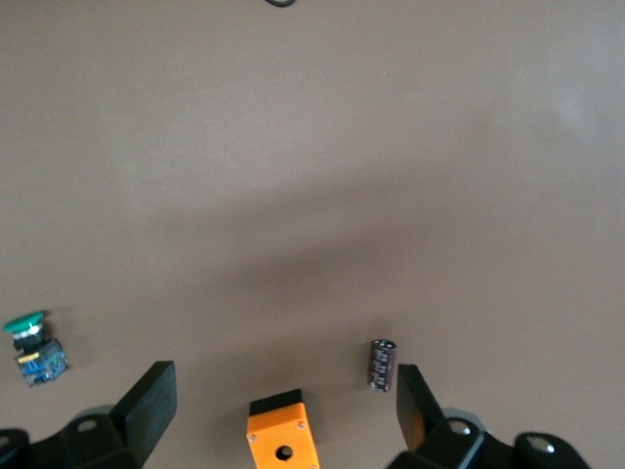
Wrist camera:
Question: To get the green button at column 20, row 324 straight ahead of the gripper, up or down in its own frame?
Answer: down

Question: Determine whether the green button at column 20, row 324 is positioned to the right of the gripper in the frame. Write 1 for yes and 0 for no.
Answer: 0

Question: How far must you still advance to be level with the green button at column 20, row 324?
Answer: 24.9 centimeters

